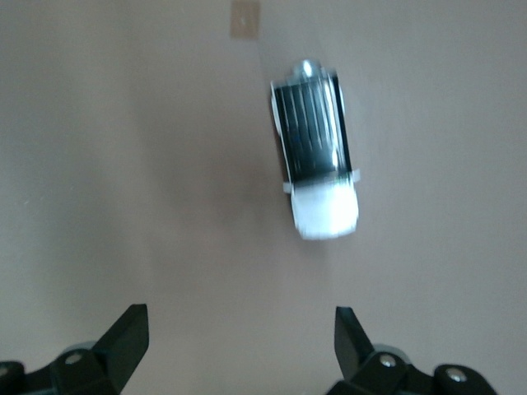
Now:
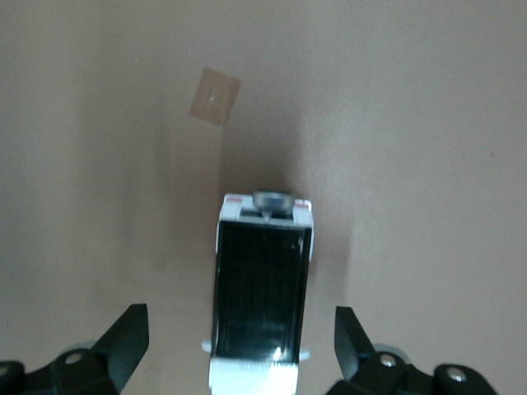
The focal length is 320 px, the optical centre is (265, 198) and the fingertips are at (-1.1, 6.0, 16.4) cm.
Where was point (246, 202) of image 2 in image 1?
[287, 78]
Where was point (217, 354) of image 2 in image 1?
[295, 178]
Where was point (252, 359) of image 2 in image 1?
[318, 174]
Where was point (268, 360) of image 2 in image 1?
[330, 169]
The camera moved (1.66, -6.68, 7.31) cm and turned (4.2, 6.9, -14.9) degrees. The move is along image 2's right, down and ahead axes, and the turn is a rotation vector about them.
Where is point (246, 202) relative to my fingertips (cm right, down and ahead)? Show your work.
In image 1: (287, 78)
Lens distortion: small
With the camera's turn undone = (287, 78) rotated by (-4.2, -6.9, 14.9) degrees = (275, 109)
Parallax in y = 109 − 202 = -93 px
Pixels from centre = 109 − 198 = -89 px
Depth = (focal length × move down − pixels from centre × move ahead) / parallax = (320 × (-6.68) − (-89) × 7.31) / (-93) = (-2137.6 − (-650.59)) / (-93) = -1487.01 / (-93) = 16.0 cm
Right of the camera = (x − centre x) × depth / focal length = (246 − 265) × 16.0 / 320 = -0.9 cm
Down from the camera = (y − centre y) × depth / focal length = (202 − 198) × 16.0 / 320 = 0.2 cm
Offset = (right, down, depth) − fingertips = (-0.9, 0.2, 16.0) − (-1.1, 6.0, 16.4) = (0.2, -5.8, -0.4) cm
Would the fingertips close on that exact spot? no
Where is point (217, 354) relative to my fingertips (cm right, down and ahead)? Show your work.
In image 1: (295, 178)
Lens distortion: small
With the camera's turn undone = (295, 178) rotated by (-4.2, -6.9, 14.9) degrees = (258, 205)
Parallax in y = 205 − 354 = -149 px
Pixels from centre = 205 − 198 = 7 px
Depth = (focal length × move down − pixels from centre × move ahead) / parallax = (320 × (-6.68) − 7 × 7.31) / (-149) = (-2137.6 − 51.17) / (-149) = -2188.77 / (-149) = 14.7 cm
Right of the camera = (x − centre x) × depth / focal length = (217 − 265) × 14.7 / 320 = -2.2 cm
Down from the camera = (y − centre y) × depth / focal length = (354 − 198) × 14.7 / 320 = 7.2 cm
Offset = (right, down, depth) − fingertips = (-2.2, 7.2, 14.7) − (-1.1, 6.0, 16.4) = (-1.1, 1.2, -1.7) cm
Would the fingertips close on that exact spot? maybe
